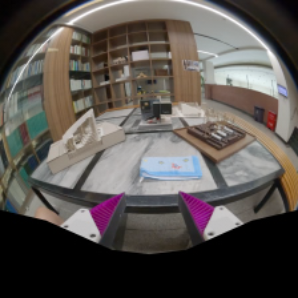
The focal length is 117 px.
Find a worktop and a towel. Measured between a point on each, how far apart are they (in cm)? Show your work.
Worktop: pixel (113, 167), depth ~ 53.3 cm
Towel: pixel (172, 168), depth ~ 46.7 cm
Offset across the image ~ 26.3 cm
Depth offset = 53.3 - 46.7 = 6.6 cm
Straight-line distance = sqrt(offset across the image**2 + depth offset**2) = sqrt(26.3**2 + 6.6**2) = 27.1 cm
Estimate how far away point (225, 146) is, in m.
0.569
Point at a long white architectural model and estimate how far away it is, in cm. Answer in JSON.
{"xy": [83, 137], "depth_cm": 65.6}
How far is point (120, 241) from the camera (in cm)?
55.7
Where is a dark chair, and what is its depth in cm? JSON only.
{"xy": [156, 107], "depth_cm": 91.2}
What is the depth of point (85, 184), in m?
0.434
